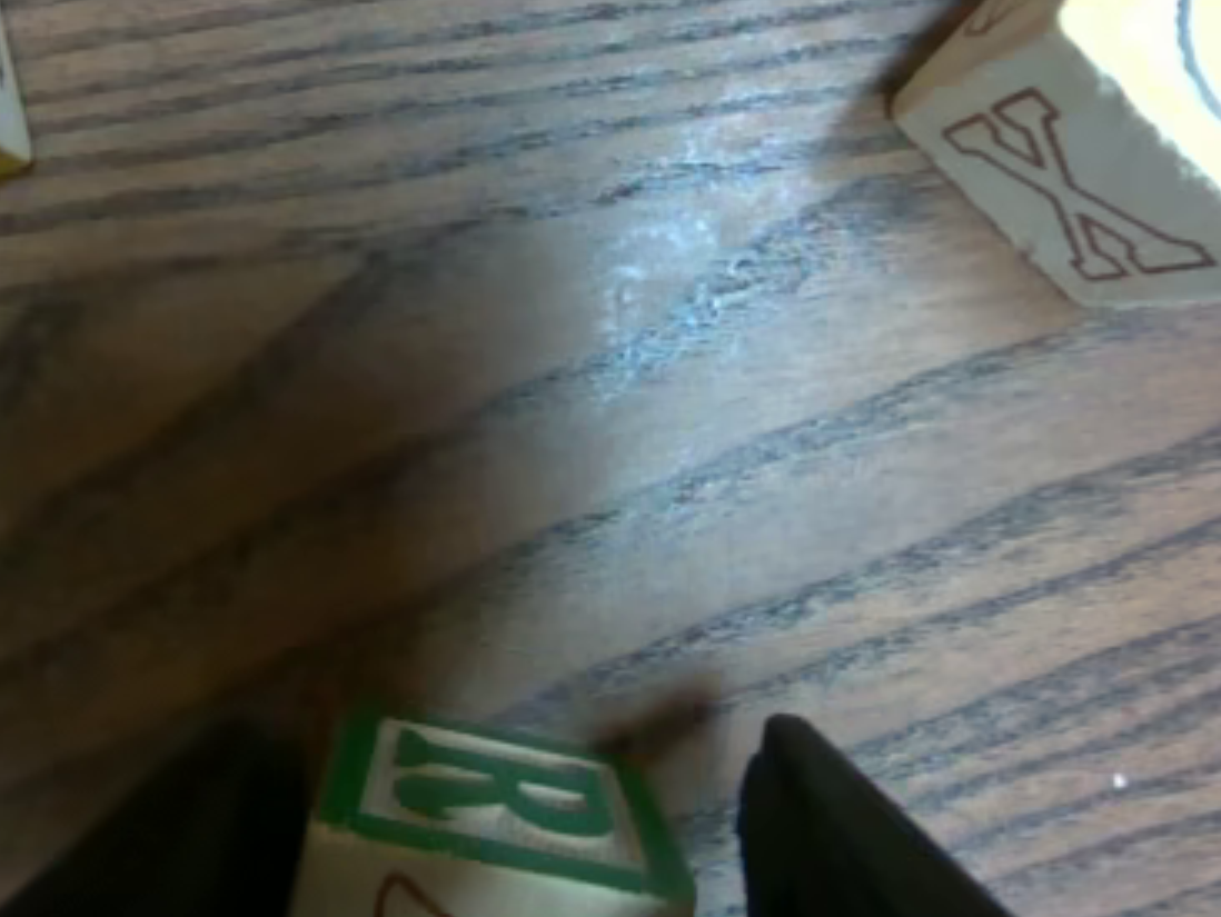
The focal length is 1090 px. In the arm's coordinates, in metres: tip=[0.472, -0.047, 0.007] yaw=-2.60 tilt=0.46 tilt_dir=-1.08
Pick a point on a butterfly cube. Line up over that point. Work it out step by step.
Butterfly cube: at (492, 881)
Spot straight below the gripper: (472, 779)
Error right in the image ~ 0.001 m
Error up in the image ~ -0.001 m
Image right, in the arm's axes = (cos(yaw), sin(yaw)) = (cos(-2.60), sin(-2.60)) = (-0.857, -0.516)
Image up, in the arm's axes = (-sin(yaw), cos(yaw)) = (0.516, -0.857)
Move = error right * image right + error up * image up = 0.001 * (-0.857, -0.516) + (-0.001) * (0.516, -0.857) = (-0.001, 0.000) m
Goal = tip + move = (0.472, -0.047) + (-0.001, 0.000) = (0.471, -0.047) m
Length of the move = sqrt((-0.001)**2 + 0.000**2) = 0.001 m
Lined up before moving (within 0.02 m)? 0.001 < 0.02, so yes
